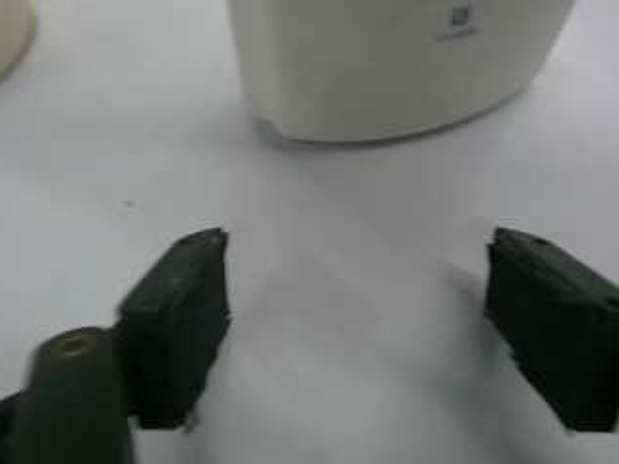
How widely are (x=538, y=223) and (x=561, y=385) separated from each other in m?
0.062

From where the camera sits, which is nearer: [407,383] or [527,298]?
[527,298]

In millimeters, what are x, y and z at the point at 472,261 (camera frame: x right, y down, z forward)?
(45, 8, 114)

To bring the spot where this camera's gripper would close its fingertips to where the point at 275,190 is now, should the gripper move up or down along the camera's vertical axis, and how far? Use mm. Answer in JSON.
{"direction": "up", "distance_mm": 19}

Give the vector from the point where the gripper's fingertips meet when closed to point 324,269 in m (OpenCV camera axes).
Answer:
(-0.008, 0.004, 0.004)

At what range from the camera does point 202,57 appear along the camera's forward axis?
0.157 meters

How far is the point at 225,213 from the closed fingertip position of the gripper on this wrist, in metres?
0.041

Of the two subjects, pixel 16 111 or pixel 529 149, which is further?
pixel 16 111

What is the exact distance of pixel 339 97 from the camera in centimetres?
11.4

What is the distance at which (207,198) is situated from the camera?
5.08 inches

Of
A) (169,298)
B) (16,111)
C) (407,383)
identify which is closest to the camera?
(169,298)

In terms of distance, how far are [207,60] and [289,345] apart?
4.29 inches

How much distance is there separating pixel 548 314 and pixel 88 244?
0.119 m

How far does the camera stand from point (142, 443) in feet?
0.326

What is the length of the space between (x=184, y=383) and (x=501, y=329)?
66mm

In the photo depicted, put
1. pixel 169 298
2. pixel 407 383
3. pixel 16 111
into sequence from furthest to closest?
pixel 16 111
pixel 407 383
pixel 169 298

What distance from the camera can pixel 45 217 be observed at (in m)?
0.130

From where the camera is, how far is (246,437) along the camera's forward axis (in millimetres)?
99

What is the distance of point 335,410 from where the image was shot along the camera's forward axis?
0.100 m

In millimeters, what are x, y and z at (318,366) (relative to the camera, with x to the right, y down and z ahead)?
(2, 34, 105)

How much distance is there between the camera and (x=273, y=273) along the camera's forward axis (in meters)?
0.117

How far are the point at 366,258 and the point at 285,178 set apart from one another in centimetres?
3.6

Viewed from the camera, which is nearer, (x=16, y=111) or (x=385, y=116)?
(x=385, y=116)

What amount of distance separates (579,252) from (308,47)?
91 mm

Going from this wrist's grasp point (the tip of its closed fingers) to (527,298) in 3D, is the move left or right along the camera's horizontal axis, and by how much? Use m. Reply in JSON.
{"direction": "right", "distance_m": 0.028}

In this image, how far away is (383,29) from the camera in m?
0.096

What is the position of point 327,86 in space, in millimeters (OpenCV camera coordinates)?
(5, -39, 111)
